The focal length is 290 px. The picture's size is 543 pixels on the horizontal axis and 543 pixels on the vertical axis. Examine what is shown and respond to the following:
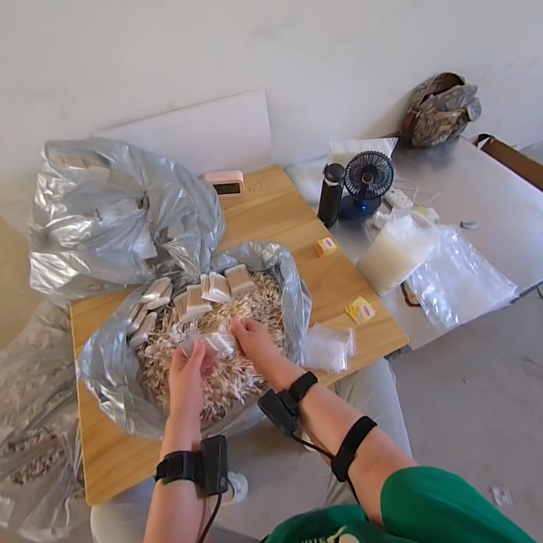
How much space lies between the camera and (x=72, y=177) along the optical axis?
0.70 m

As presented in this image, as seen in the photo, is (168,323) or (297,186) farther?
(297,186)

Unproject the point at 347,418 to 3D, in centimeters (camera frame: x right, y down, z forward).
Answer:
(11.0, 21.2, 42.2)

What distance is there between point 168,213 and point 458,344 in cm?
125.6

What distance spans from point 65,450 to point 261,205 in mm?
974

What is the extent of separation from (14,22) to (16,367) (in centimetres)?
110.7

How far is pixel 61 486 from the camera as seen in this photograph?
82.9 centimetres

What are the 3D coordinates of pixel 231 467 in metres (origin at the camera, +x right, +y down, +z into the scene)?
(-0.139, 0.681, 1.011)

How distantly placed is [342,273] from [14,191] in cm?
92.9

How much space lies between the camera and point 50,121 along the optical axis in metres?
0.75

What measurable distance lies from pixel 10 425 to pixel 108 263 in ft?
2.91

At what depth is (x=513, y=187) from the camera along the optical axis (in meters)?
1.11

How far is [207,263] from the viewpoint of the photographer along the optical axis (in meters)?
0.73

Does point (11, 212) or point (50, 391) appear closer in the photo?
point (11, 212)

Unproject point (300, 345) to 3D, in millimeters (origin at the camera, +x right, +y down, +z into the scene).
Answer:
(63, 162, 639)

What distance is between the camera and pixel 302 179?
110.8cm

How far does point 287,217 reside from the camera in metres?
0.99

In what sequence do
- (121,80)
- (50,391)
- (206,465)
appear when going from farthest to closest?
(50,391) → (121,80) → (206,465)

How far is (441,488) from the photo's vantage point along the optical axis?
0.31m

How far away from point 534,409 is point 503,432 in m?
0.17

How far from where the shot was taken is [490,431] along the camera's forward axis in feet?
3.58

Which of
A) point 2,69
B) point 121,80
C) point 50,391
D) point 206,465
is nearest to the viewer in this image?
point 206,465

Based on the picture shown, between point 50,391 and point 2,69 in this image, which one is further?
point 50,391
